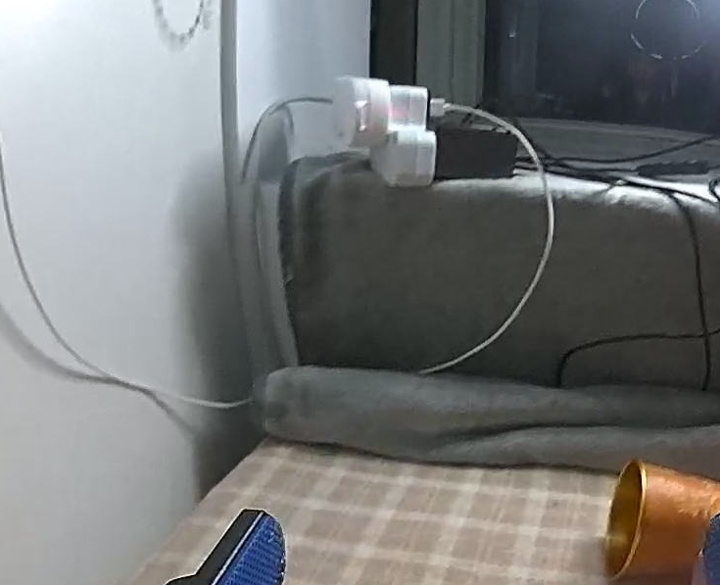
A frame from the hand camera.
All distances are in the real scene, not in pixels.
Q1. What's the length of the vector from the spot at (245,403) to the spot at (612,393)?
A1. My estimate is 302 mm.

Q2. What is the Euclidean distance between the spot at (715,35) and the spot at (308,387)?
A2. 1041 mm

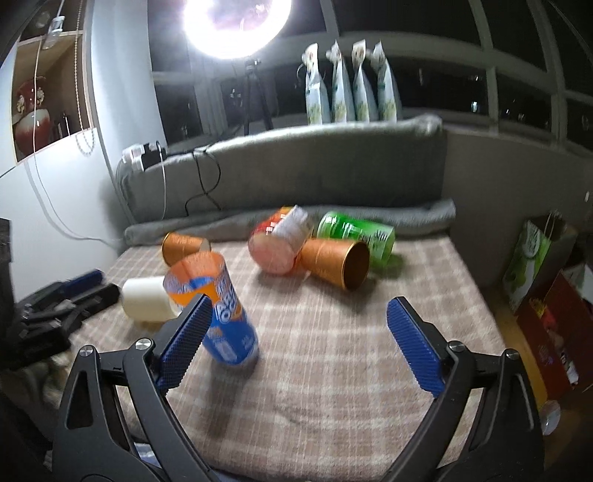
Q3. What's the length of the vector from the spot at (358,54) to the spot at (411,87)?
A3. My estimate is 697 mm.

Q4. What is the Euclidean distance between the spot at (290,146) and the spot at (395,71)?
A4. 943 mm

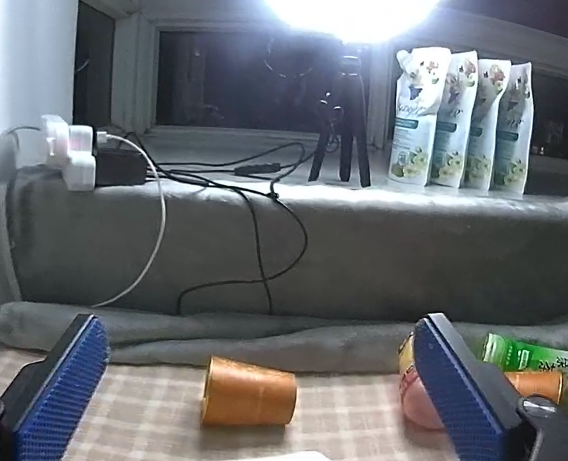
Q5. What's the length of the vector from the spot at (557,246) to the spot at (157,68)?
A5. My estimate is 1118 mm.

Q6. What is the Euclidean distance between the spot at (206,24) and the spot at (316,441)?
A6. 1093 mm

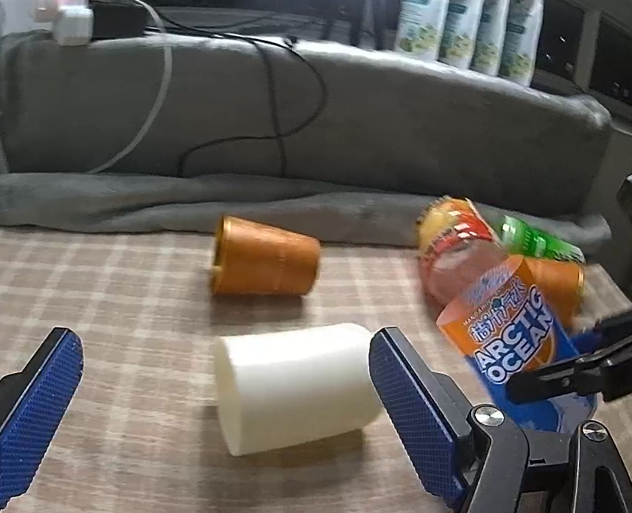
Q7. What's the length of the vector from the spot at (190,320) to the spot at (215,214)?
A7. My estimate is 134 mm.

Q8. What is the Euclidean distance between the spot at (266,3) and the spot at (559,390)?
A8. 1172 mm

